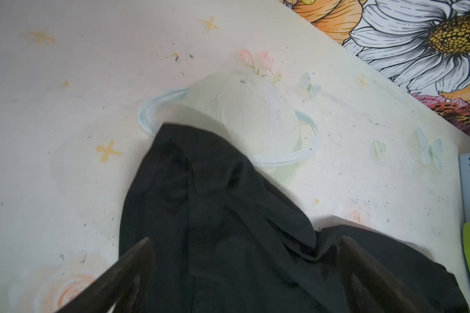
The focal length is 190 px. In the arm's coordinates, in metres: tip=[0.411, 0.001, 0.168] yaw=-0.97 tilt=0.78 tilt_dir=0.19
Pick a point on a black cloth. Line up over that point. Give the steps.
Black cloth: pixel (245, 260)
Spot straight below the gripper: (199, 217)
Gap right in the image ≈ 0.063 m
Gap up in the image ≈ -0.054 m
Image right, in the arm's axes = (cos(yaw), sin(yaw)) = (cos(-0.97), sin(-0.97)) = (0.565, -0.825)
Image up, in the arm's axes = (-sin(yaw), cos(yaw)) = (0.825, 0.565)
Move = gap right × image right + gap up × image up = 0.063 × (0.565, -0.825) + (-0.054) × (0.825, 0.565) = (-0.009, -0.082) m
New position = tip + move = (0.411, 0.001) + (-0.009, -0.082) = (0.402, -0.081) m
Length of the move = √((-0.009)² + (-0.082)²) = 0.082 m
Lined up before the move (within 0.02 m)? 0.082 ≥ 0.02, so no
